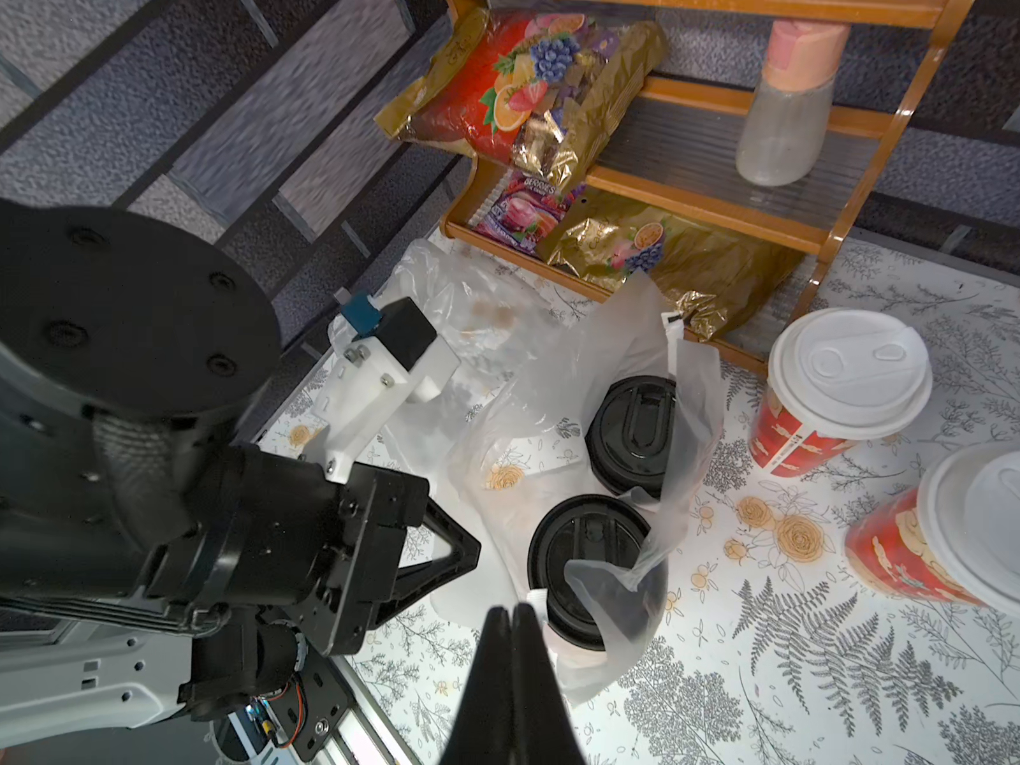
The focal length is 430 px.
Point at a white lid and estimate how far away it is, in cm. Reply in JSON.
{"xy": [850, 373], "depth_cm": 27.9}
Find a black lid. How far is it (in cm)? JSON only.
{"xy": [633, 423], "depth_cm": 30.5}
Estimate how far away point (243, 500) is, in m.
0.156
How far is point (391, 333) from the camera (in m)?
0.209
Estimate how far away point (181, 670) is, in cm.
34.3
